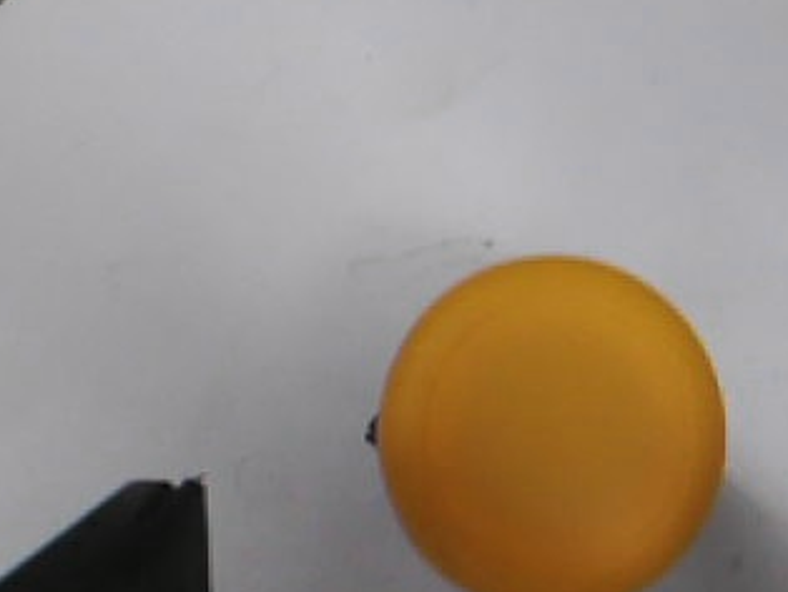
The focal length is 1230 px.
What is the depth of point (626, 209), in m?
0.215
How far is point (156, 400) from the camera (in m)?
0.203
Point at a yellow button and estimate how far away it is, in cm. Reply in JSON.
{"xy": [553, 400], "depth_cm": 13.4}
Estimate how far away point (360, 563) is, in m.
0.202
